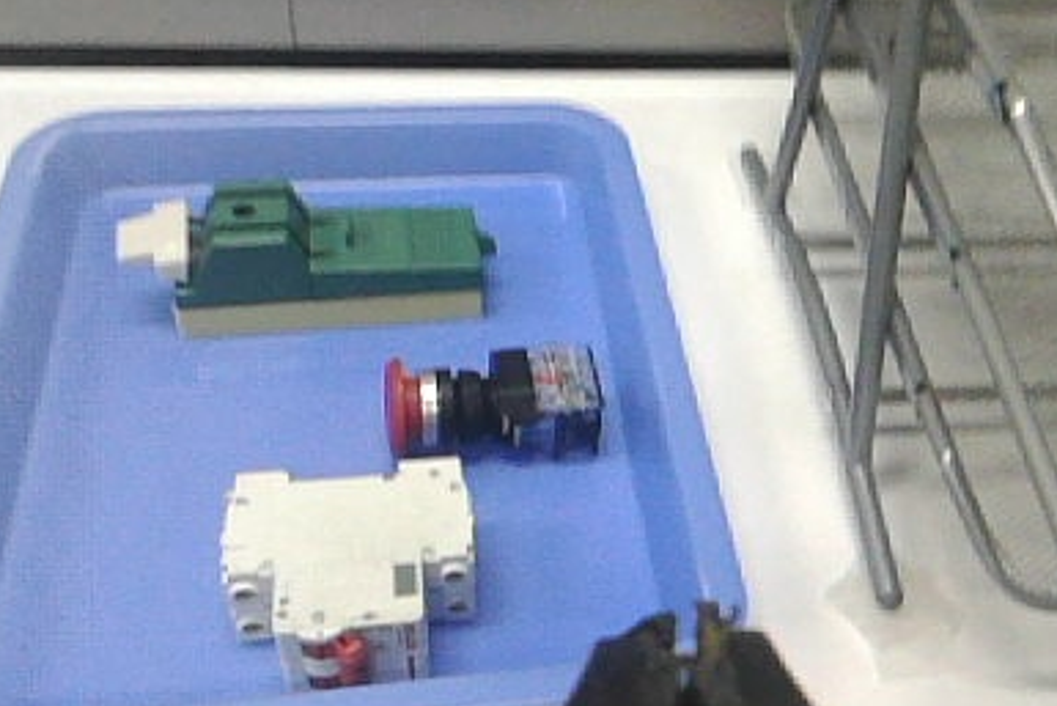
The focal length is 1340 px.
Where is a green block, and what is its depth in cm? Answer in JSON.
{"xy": [333, 262], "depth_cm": 51.9}
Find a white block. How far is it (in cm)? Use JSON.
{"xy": [350, 570], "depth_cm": 41.0}
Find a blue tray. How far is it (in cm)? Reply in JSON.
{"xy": [75, 281], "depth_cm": 54.1}
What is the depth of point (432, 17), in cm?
66.4
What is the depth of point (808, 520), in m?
0.49
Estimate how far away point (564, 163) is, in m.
0.61
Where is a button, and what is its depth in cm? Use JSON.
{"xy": [498, 396], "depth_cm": 47.9}
